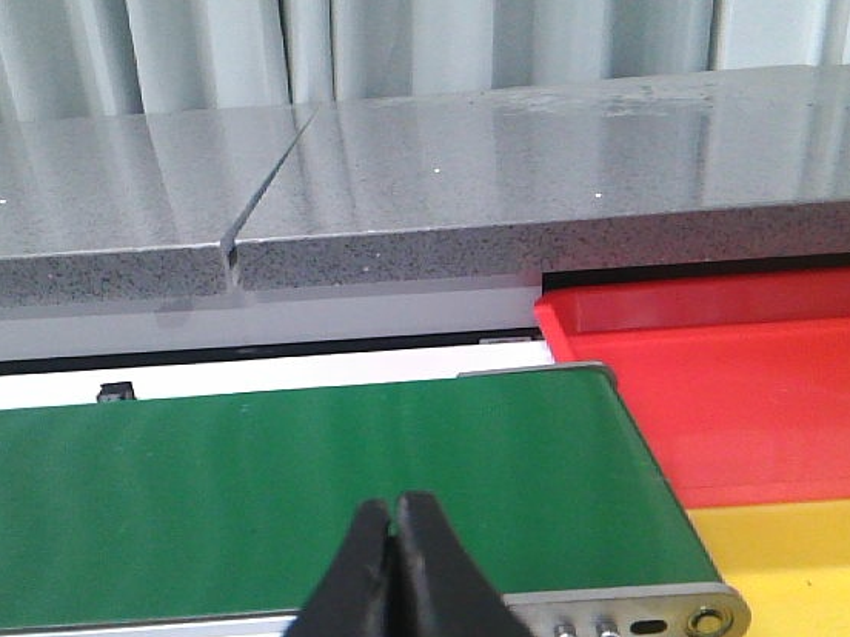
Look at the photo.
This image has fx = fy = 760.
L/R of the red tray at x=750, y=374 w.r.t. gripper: Right
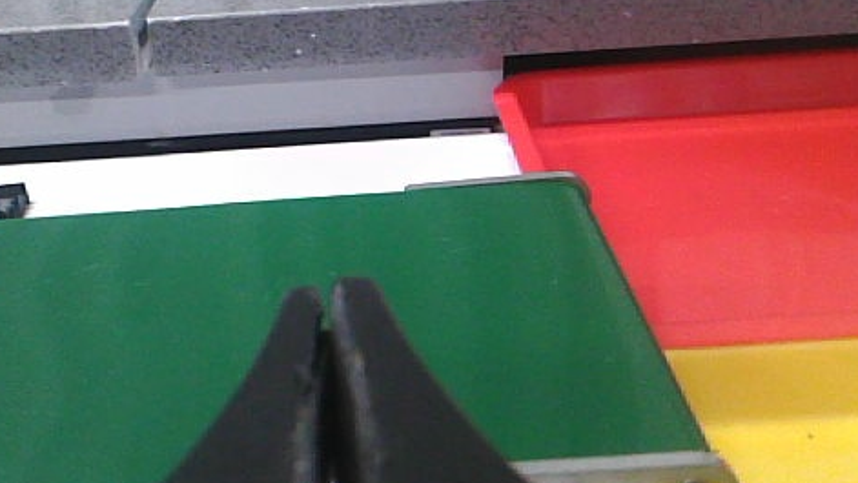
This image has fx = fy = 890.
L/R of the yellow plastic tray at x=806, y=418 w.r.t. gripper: Right
